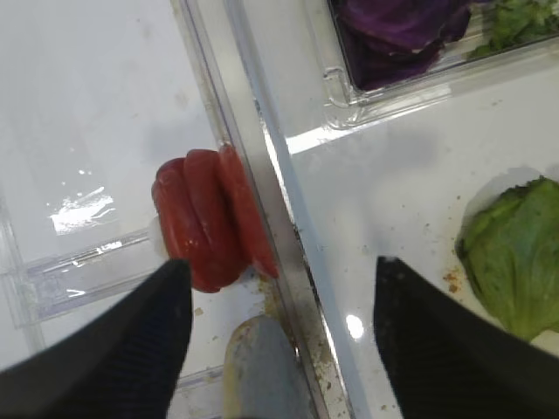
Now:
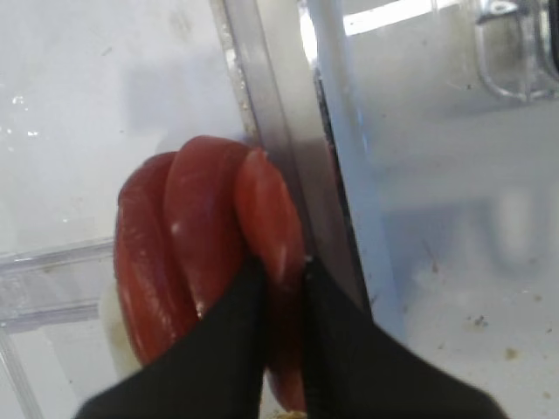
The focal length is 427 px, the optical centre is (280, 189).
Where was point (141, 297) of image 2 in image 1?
[177, 212]
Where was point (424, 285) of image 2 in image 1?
[329, 230]
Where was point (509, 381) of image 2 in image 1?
hidden
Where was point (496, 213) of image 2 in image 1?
[359, 182]
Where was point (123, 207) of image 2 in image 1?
[162, 178]
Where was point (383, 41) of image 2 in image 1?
[290, 100]
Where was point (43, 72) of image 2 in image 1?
[94, 131]
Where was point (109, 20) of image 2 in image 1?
[139, 99]
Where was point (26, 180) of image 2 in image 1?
[74, 201]
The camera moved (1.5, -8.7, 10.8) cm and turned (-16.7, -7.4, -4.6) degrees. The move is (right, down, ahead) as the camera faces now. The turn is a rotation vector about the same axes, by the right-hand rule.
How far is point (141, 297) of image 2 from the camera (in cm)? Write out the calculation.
Match in image 1: (177, 212)
Lens distortion: small
With the camera's turn undone = (177, 212) rotated by (16.7, 7.4, 4.6) degrees = (236, 80)
Shift in y = 80 - 297 = -217 px
Pixels from centre = 80 - 189 = -109 px
Depth = (focal length × move down - pixels from centre × move ahead) / shift = (427 × (-8.7) - (-109) × 10.8) / (-217) = (-3714.9 - (-1177.2)) / (-217) = -2537.7 / (-217) = 11.7 cm
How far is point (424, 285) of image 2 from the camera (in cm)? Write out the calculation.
Match in image 1: (329, 230)
Lens distortion: small
With the camera's turn undone = (329, 230) rotated by (16.7, 7.4, 4.6) degrees = (389, 110)
Shift in y = 110 - 285 = -175 px
Pixels from centre = 110 - 189 = -79 px
Depth = (focal length × move down - pixels from centre × move ahead) / shift = (427 × (-8.7) - (-79) × 10.8) / (-175) = (-3714.9 - (-853.2)) / (-175) = -2861.7 / (-175) = 16.4 cm
